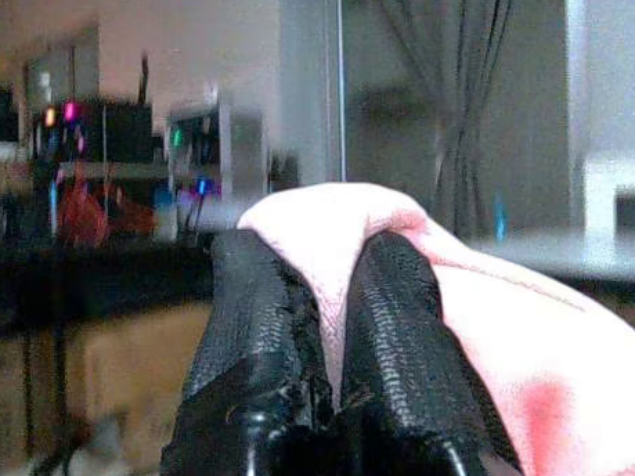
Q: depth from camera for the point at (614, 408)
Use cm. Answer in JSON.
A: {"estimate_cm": 8.9}
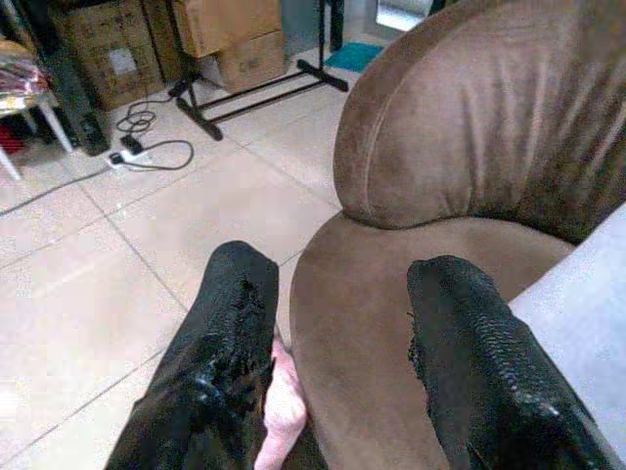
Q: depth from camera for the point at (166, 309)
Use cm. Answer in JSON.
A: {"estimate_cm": 100.2}
